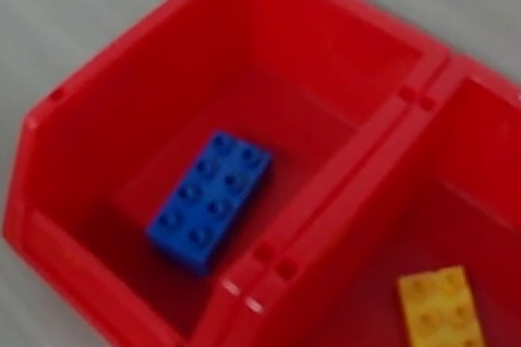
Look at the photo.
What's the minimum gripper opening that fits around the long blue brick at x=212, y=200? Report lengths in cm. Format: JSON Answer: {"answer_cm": 3.3}
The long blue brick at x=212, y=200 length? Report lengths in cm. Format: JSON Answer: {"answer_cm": 6.8}
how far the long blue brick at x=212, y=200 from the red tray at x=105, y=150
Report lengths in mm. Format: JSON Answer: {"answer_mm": 57}
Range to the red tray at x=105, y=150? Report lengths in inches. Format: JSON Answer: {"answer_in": 11.6}
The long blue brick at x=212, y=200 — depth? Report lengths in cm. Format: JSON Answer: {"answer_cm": 28.7}
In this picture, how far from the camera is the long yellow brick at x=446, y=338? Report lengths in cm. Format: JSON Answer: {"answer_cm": 25.6}
